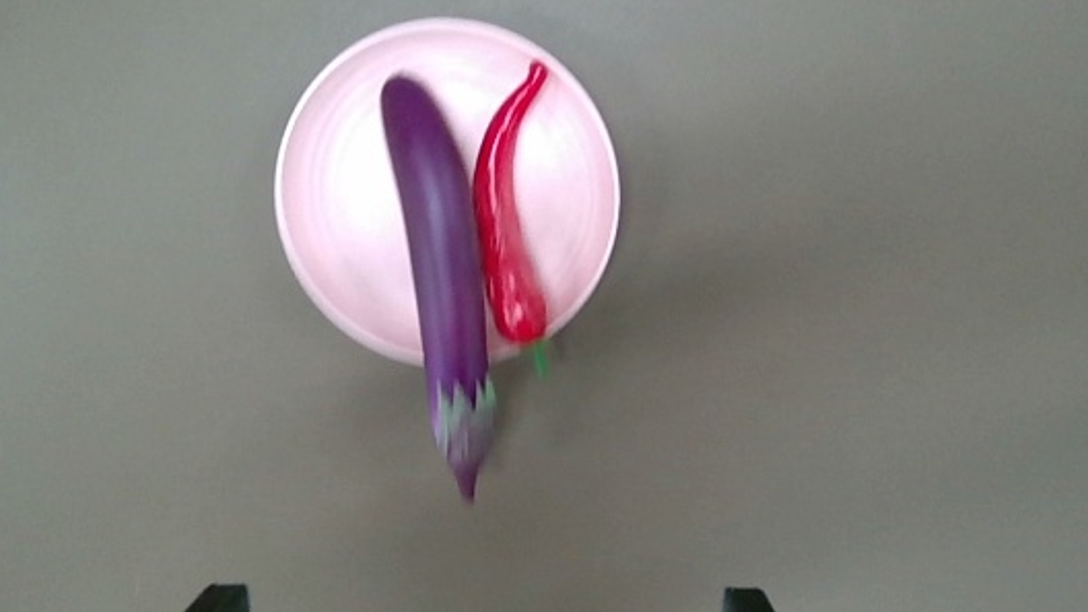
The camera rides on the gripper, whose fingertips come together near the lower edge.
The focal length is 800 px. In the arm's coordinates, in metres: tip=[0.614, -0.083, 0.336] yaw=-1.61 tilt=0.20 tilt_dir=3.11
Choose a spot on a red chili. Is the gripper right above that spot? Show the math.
Red chili: at (518, 303)
Spot straight below the gripper: (520, 257)
Offset right in the picture ≈ -0.002 m
Offset up in the picture ≈ -0.025 m
Picture right, in the arm's axes = (cos(yaw), sin(yaw)) = (cos(-1.61), sin(-1.61)) = (-0.039, -0.999)
Picture up, in the arm's axes = (-sin(yaw), cos(yaw)) = (0.999, -0.039)
Move = offset right × picture right + offset up × picture up = -0.002 × (-0.039, -0.999) + (-0.025) × (0.999, -0.039) = (-0.025, 0.003) m
Target = tip + move = (0.614, -0.083) + (-0.025, 0.003) = (0.589, -0.080) m
Length of the move = √((-0.025)² + 0.003²) = 0.025 m
Lined up (within 0.02 m)? 0.025 ≥ 0.02, so no
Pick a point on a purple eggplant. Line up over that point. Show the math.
Purple eggplant: at (431, 176)
Spot straight below the gripper: (520, 257)
Offset right in the picture ≈ -0.046 m
Offset up in the picture ≈ 0.051 m
Picture right, in the arm's axes = (cos(yaw), sin(yaw)) = (cos(-1.61), sin(-1.61)) = (-0.039, -0.999)
Picture up, in the arm's axes = (-sin(yaw), cos(yaw)) = (0.999, -0.039)
Move = offset right × picture right + offset up × picture up = -0.046 × (-0.039, -0.999) + 0.051 × (0.999, -0.039) = (0.053, 0.044) m
Target = tip + move = (0.614, -0.083) + (0.053, 0.044) = (0.667, -0.039) m
Length of the move = √(0.053² + 0.044²) = 0.069 m
Already lined up (within 0.02 m)? 0.069 ≥ 0.02, so no
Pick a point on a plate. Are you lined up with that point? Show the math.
Plate: at (338, 207)
Spot straight below the gripper: (520, 257)
Offset right in the picture ≈ -0.108 m
Offset up in the picture ≈ 0.030 m
Picture right, in the arm's axes = (cos(yaw), sin(yaw)) = (cos(-1.61), sin(-1.61)) = (-0.039, -0.999)
Picture up, in the arm's axes = (-sin(yaw), cos(yaw)) = (0.999, -0.039)
Move = offset right × picture right + offset up × picture up = -0.108 × (-0.039, -0.999) + 0.030 × (0.999, -0.039) = (0.034, 0.107) m
Target = tip + move = (0.614, -0.083) + (0.034, 0.107) = (0.648, 0.024) m
Length of the move = √(0.034² + 0.107²) = 0.112 m
Lined up (within 0.02 m)? 0.112 ≥ 0.02, so no
